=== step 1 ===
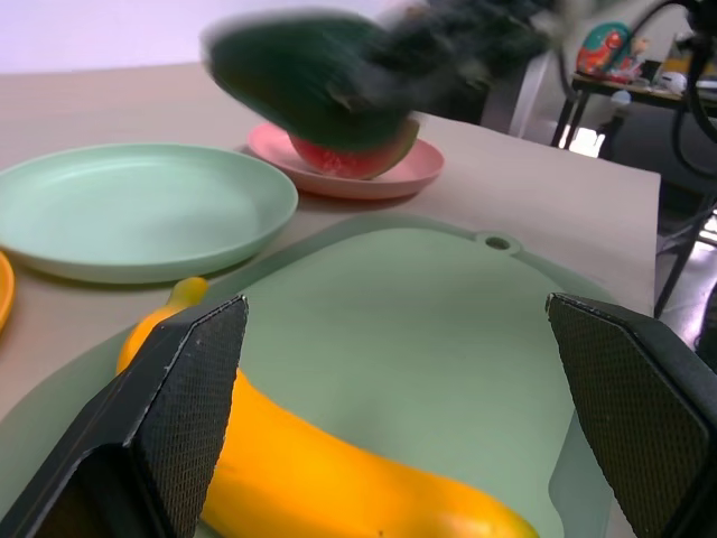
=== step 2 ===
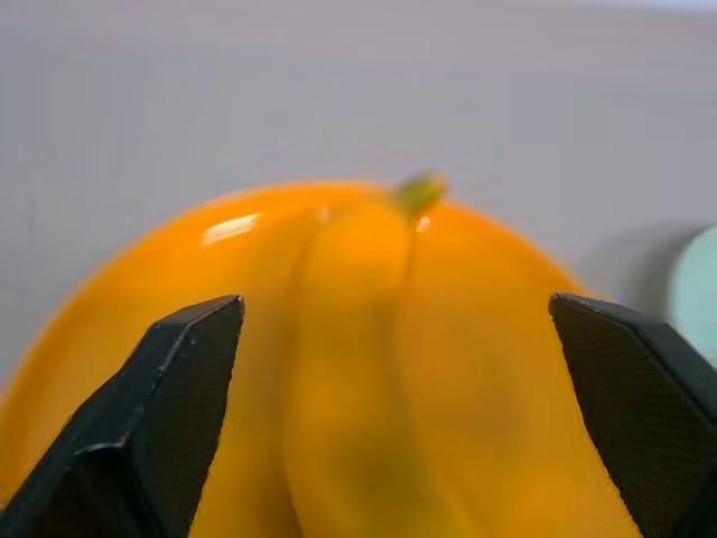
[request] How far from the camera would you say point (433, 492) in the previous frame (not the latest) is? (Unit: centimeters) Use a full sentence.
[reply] The camera's distance to point (433, 492) in the previous frame (not the latest) comes out to 12.5 centimetres.
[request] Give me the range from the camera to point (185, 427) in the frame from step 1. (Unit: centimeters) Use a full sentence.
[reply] Seen from the camera, point (185, 427) in the frame from step 1 lies at a depth of 6.9 centimetres.
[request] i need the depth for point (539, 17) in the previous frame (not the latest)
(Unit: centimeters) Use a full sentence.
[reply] In camera coordinates, point (539, 17) in the previous frame (not the latest) has a depth of 18.2 centimetres.
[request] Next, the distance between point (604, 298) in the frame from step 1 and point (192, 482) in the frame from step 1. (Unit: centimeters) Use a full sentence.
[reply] Point (604, 298) in the frame from step 1 and point (192, 482) in the frame from step 1 sit about 28.8 centimetres from each other.
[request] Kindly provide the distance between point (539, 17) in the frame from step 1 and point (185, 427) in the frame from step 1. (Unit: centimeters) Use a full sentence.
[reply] Between point (539, 17) in the frame from step 1 and point (185, 427) in the frame from step 1, the distance is 20.2 centimetres.
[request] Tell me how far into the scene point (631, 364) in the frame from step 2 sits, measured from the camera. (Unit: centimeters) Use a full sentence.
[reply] Along the camera's viewing axis, point (631, 364) in the frame from step 2 is 7.4 centimetres out.
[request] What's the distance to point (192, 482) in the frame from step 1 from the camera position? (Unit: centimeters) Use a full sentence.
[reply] Relative to the camera, point (192, 482) in the frame from step 1 sits at a depth of 7.0 centimetres.
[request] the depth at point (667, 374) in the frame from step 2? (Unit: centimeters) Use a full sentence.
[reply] Point (667, 374) in the frame from step 2 appears at a camera distance of 6.6 centimetres.
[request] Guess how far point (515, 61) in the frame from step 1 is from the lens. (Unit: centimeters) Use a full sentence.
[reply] By my estimate, point (515, 61) in the frame from step 1 is 18.3 centimetres from the camera.
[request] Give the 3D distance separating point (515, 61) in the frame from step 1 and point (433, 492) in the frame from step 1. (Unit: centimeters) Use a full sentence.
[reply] The Euclidean distance from point (515, 61) in the frame from step 1 to point (433, 492) in the frame from step 1 measures 16.8 centimetres.
